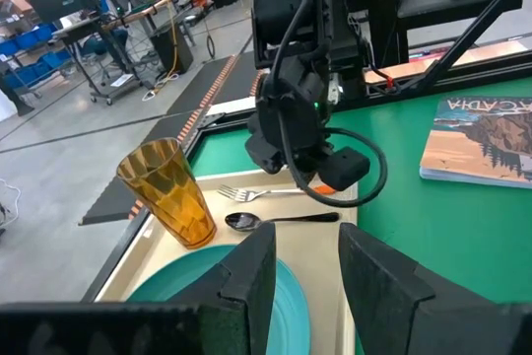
**If the box drawn around the handle at (327, 217) is expanded until it covers the dark spoon at (243, 222) too, which vertical edge of the box stays where it was, the left or right one?
(A) right
(B) left**
(A)

**Reading the image from its left edge, does the dark spoon at (243, 222) come later than the cup at (150, 177)?
(A) yes
(B) no**
(A)

**Which way would a fan aimed from the cup at (150, 177) at the handle at (327, 217) push the air, left or right as seen by the camera?
(A) left
(B) right**
(B)

